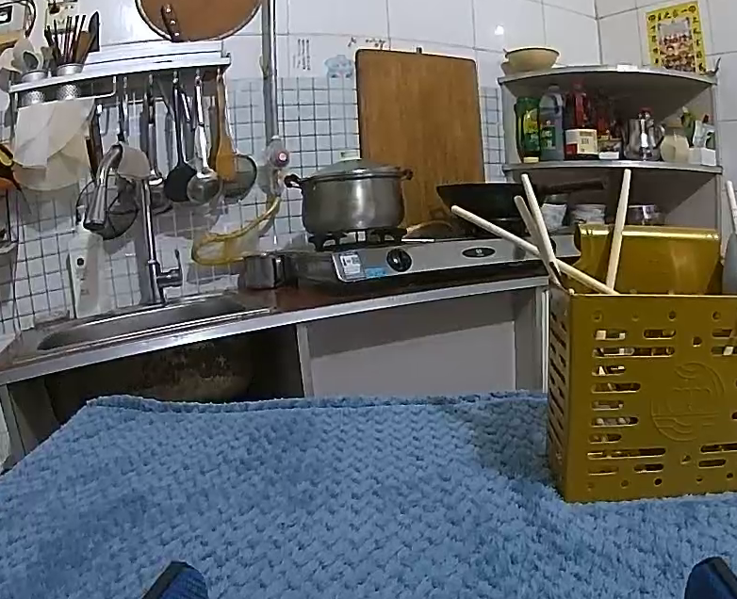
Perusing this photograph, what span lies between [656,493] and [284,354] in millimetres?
891

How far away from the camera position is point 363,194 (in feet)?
4.337

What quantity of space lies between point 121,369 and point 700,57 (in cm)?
199.4

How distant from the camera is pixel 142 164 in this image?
1281 mm

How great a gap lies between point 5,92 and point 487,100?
4.946 feet

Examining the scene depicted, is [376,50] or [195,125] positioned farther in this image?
[376,50]

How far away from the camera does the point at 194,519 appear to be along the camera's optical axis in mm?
339

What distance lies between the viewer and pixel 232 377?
114.0 centimetres

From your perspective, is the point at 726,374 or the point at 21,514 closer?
the point at 726,374

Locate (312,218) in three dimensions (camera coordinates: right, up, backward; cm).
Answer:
(-13.2, 19.2, -135.4)

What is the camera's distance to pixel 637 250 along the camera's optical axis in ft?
1.202

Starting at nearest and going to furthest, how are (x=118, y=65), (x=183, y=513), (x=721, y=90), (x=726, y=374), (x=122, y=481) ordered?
(x=726, y=374) → (x=183, y=513) → (x=122, y=481) → (x=118, y=65) → (x=721, y=90)

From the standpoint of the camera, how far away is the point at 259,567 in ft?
0.933

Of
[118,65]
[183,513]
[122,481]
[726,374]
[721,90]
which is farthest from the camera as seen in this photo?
[721,90]

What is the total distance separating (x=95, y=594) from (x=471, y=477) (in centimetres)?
24.6

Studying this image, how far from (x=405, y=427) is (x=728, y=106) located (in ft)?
5.956

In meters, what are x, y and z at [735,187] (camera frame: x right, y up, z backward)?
(1.194, 0.427, -1.647)

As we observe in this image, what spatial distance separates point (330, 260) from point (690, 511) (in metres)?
0.976

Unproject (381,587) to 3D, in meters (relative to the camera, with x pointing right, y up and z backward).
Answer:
(0.004, -0.139, -0.259)

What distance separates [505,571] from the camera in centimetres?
26.0

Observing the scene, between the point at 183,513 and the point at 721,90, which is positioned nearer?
the point at 183,513

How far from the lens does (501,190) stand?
4.861 feet

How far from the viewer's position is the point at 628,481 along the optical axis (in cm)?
31.5
